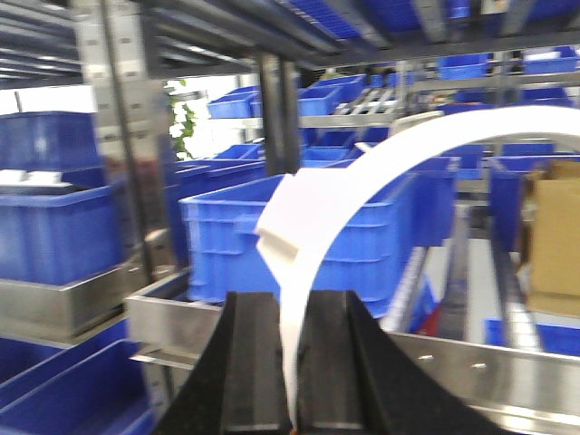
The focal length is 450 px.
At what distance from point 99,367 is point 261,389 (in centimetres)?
130.4

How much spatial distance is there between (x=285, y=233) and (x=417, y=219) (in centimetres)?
85.2

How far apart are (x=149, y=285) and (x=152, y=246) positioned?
0.213 ft

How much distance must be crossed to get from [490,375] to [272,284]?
313 mm

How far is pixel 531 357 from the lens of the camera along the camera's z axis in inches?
20.56

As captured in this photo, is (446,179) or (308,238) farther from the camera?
(446,179)

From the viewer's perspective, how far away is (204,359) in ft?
0.304

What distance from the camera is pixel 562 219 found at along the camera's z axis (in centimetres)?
61.1

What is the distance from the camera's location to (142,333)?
72.0 cm

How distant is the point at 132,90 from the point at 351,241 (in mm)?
420

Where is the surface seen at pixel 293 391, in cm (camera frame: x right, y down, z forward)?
(0.1, 4.0, 9.6)

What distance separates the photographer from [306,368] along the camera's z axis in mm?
93

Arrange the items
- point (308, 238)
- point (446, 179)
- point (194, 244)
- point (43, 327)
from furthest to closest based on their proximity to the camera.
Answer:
1. point (446, 179)
2. point (43, 327)
3. point (194, 244)
4. point (308, 238)

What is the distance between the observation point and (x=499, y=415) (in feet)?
1.776

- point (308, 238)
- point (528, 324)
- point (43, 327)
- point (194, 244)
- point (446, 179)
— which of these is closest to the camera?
point (308, 238)

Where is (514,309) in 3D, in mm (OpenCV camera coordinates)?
(325, 149, 648)

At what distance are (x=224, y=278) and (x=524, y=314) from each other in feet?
1.437

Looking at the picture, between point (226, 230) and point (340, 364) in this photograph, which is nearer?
point (340, 364)

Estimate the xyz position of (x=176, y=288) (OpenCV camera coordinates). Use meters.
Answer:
(-0.190, 0.142, 0.768)

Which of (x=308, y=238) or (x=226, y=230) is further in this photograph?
(x=226, y=230)

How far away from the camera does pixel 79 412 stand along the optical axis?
117.0 centimetres

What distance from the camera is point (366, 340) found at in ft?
0.304

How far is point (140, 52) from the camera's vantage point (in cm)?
71.0
